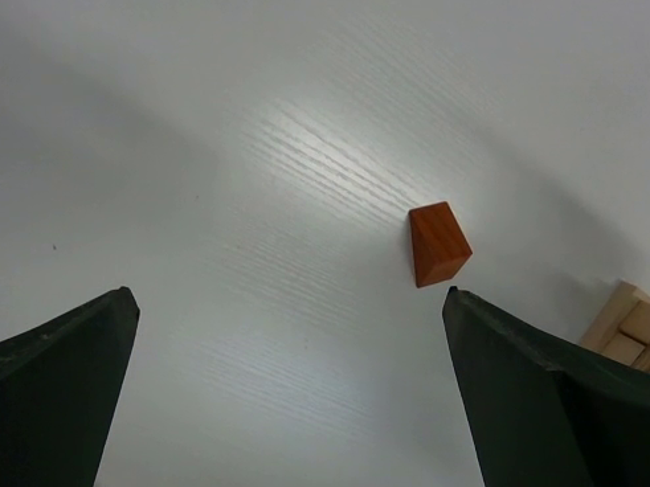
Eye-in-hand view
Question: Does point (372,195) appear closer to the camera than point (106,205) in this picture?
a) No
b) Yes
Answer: a

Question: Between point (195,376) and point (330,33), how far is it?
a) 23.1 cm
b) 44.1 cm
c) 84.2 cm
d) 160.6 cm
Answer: a

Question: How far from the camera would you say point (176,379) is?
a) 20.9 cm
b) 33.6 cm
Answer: b

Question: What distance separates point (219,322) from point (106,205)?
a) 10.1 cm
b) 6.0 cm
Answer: a

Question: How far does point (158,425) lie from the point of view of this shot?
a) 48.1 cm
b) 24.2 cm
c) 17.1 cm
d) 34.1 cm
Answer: d

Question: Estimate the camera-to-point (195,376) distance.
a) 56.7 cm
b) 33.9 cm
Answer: b

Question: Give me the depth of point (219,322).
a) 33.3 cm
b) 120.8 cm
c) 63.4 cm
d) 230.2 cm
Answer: a

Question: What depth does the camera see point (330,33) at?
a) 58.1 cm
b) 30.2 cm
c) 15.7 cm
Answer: b

